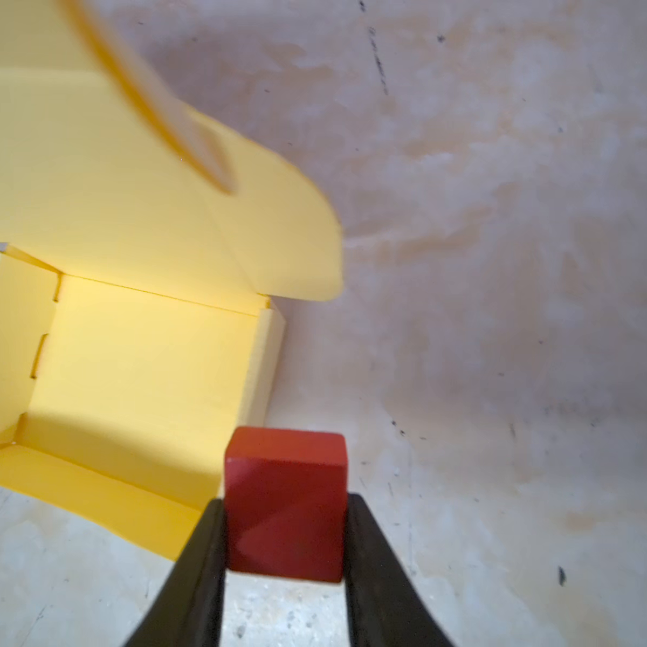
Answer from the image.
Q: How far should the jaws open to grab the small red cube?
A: 2.7 cm
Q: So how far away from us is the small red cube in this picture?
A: 8.1 cm
